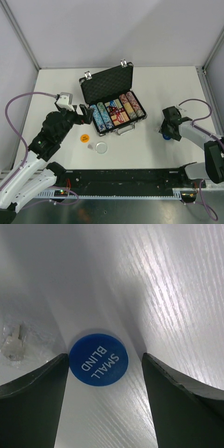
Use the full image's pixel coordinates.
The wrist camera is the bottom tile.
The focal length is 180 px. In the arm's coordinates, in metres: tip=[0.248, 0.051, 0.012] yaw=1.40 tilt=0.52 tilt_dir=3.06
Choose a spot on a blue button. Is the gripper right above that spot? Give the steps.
Blue button: at (98, 360)
Where the gripper would land: (104, 357)
Gap right in the picture ≈ -0.005 m
Gap up in the picture ≈ -0.001 m
Picture right, in the arm's axes = (cos(yaw), sin(yaw)) = (cos(1.40), sin(1.40)) = (0.170, 0.985)
Picture up, in the arm's axes = (-sin(yaw), cos(yaw)) = (-0.985, 0.170)
Move = gap right * picture right + gap up * picture up = -0.005 * (0.170, 0.985) + (-0.001) * (-0.985, 0.170) = (0.000, -0.005) m
Goal = tip + move = (0.248, 0.051) + (0.000, -0.005) = (0.248, 0.046) m
Distance to move = sqrt(0.000^2 + (-0.005)^2) = 0.005 m
Lined up (within 0.02 m)? 0.005 < 0.02, so yes
